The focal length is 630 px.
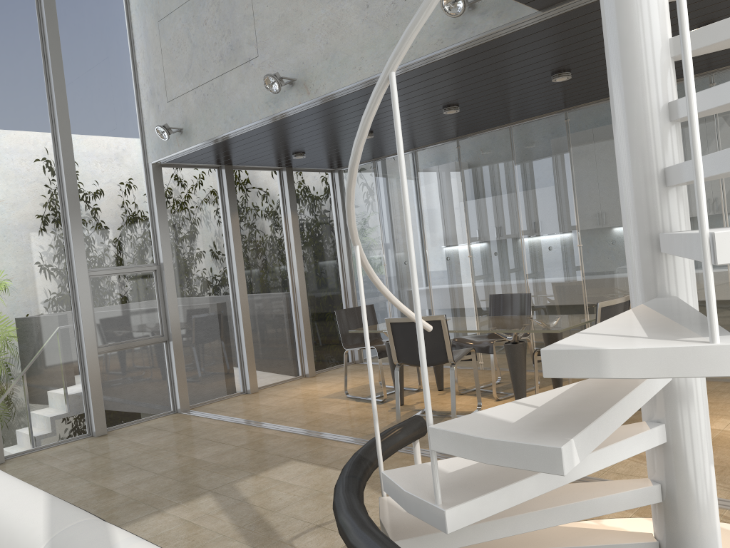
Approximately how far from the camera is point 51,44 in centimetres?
605

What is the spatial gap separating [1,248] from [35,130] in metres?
1.17

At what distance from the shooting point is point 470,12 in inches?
152

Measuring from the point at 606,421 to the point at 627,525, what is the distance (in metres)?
1.94

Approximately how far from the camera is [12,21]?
5926 mm

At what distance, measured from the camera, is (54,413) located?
5.97 metres

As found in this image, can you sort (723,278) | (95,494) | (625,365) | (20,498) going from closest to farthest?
(625,365) < (20,498) < (95,494) < (723,278)

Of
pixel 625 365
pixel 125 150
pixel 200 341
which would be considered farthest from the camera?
pixel 200 341

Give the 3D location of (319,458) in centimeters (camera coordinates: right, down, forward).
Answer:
(-34, 136, 467)

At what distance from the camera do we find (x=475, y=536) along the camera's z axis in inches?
74.2

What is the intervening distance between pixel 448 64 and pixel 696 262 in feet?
9.90

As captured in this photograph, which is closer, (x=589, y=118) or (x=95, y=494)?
(x=95, y=494)

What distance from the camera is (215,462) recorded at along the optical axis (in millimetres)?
4868

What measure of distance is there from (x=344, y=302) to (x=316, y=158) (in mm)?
2146

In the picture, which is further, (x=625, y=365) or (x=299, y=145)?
(x=299, y=145)

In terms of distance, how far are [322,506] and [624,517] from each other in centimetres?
166

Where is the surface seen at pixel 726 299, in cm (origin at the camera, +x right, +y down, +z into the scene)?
(314, 22, 550)

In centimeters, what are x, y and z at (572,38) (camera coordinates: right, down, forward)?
(134, -152, 408)

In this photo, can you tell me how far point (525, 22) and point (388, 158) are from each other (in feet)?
14.5

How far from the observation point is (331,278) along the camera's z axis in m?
8.62

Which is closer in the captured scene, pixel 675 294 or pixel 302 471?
pixel 675 294

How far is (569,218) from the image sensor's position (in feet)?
21.1

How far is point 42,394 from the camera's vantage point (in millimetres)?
5908
